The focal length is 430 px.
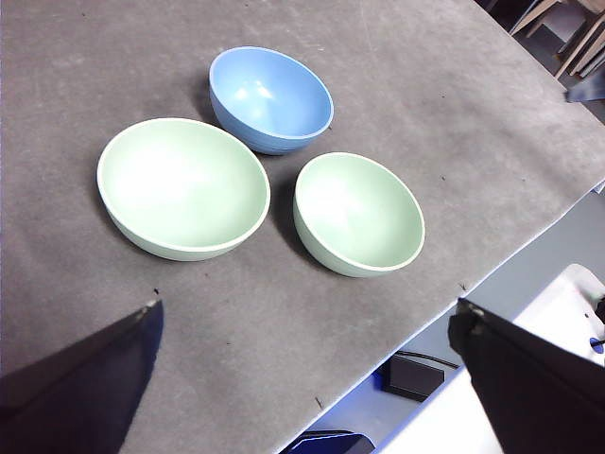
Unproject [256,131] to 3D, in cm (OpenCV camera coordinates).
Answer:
(-5.1, -9.3, 41.9)

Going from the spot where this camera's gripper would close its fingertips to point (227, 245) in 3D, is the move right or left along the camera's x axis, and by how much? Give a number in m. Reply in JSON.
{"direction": "left", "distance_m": 0.064}

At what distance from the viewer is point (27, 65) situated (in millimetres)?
427

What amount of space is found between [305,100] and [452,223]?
0.236 m

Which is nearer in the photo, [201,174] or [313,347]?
[313,347]

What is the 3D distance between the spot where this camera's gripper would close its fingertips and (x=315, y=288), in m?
0.280

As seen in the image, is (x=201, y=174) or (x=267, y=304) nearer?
(x=267, y=304)

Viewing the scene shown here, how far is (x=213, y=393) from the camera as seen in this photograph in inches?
12.75

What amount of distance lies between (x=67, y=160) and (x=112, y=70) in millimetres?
134

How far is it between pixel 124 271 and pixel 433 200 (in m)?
0.374

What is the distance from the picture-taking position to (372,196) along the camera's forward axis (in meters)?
0.482

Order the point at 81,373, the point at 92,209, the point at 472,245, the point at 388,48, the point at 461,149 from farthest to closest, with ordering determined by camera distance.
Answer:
the point at 388,48 > the point at 461,149 > the point at 472,245 > the point at 92,209 > the point at 81,373

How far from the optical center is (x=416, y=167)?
574 mm

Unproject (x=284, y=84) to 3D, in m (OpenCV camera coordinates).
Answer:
(-0.031, -0.172, 0.517)

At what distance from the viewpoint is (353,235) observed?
465 mm

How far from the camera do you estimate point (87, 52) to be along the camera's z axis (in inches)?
18.34

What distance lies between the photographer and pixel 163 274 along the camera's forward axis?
362 millimetres

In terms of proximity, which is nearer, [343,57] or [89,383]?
[89,383]

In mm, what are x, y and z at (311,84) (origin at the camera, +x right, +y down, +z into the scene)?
(2, -169, 509)

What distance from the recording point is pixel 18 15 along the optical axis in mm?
458

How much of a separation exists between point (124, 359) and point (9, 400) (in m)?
0.031

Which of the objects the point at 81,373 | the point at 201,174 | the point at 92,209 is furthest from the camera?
the point at 201,174

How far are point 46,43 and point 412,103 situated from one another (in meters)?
0.479

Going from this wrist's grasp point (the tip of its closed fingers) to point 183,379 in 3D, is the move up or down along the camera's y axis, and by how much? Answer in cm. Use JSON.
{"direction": "down", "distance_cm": 8.7}

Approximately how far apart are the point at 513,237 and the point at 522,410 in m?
0.515

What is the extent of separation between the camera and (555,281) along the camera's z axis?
0.552 meters

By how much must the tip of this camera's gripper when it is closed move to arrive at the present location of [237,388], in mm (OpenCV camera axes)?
(-55, 97, 200)
